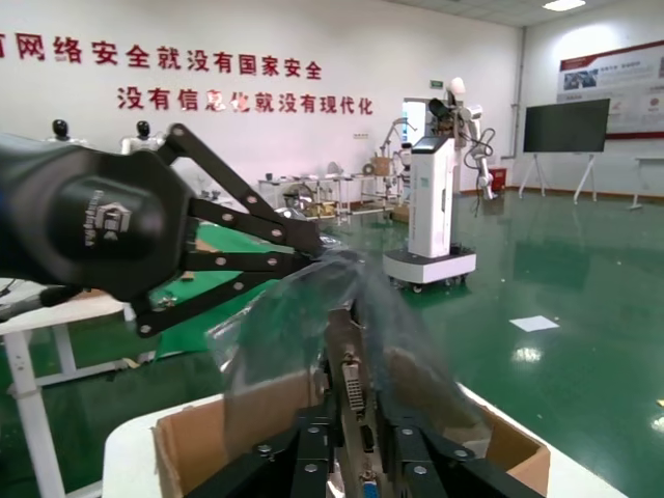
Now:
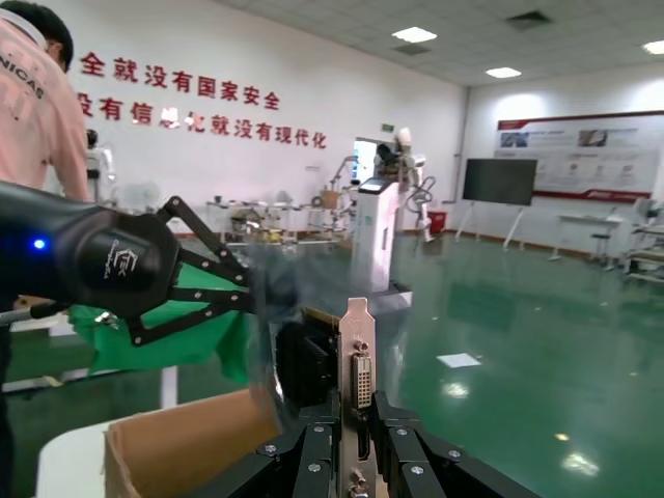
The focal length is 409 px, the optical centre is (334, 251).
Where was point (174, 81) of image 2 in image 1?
[216, 63]
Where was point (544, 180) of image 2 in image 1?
[618, 120]
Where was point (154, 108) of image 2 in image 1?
[199, 93]
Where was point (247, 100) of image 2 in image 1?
[288, 72]
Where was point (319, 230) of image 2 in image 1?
[372, 199]
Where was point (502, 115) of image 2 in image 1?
[565, 54]
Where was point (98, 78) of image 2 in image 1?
[144, 70]
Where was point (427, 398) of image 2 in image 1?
[502, 366]
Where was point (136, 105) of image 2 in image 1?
[182, 92]
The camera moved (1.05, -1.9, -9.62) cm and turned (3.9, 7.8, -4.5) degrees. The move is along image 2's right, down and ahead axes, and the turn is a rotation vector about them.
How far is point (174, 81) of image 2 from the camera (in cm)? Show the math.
Match in image 1: (216, 63)
Lens distortion: small
With the camera's turn undone = (216, 63) rotated by (-3.9, -7.8, 4.5) degrees = (172, 77)
Disparity in y = 77 - 81 = -4 px, too small to triangulate
Depth ≈ 556.1 cm
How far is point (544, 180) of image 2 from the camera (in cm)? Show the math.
Match in image 1: (618, 120)
Lens distortion: small
With the camera's turn undone = (618, 120) rotated by (-3.9, -7.8, 4.5) degrees = (546, 177)
Disparity in y = 177 - 180 = -3 px, too small to triangulate
Depth ≈ 715.7 cm
